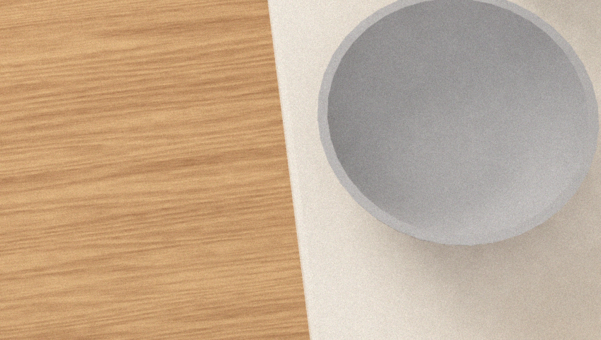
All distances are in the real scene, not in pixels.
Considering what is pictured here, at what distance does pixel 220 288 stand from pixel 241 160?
4.60 inches

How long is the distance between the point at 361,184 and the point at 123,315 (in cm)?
66.6

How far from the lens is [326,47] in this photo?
39.4 centimetres

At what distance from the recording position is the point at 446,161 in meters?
0.37

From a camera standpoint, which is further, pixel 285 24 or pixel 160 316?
pixel 160 316

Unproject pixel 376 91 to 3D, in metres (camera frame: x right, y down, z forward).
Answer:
(0.024, -0.025, 0.379)

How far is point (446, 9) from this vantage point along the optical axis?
0.37m

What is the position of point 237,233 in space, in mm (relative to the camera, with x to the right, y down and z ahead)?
(-53, 54, 1020)

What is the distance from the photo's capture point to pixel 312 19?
398 mm

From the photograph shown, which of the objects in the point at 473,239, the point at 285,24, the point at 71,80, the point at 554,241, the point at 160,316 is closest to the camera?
the point at 473,239

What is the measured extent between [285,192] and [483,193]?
0.67 m

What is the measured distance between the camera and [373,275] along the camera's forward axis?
14.34 inches

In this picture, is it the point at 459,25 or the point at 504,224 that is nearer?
the point at 504,224

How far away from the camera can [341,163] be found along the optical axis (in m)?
0.36

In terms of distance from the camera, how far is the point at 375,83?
1.242 feet

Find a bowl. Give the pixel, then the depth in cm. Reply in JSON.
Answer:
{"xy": [458, 119], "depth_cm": 37.9}

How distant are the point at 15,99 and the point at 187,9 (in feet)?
0.57

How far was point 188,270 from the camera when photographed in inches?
39.70
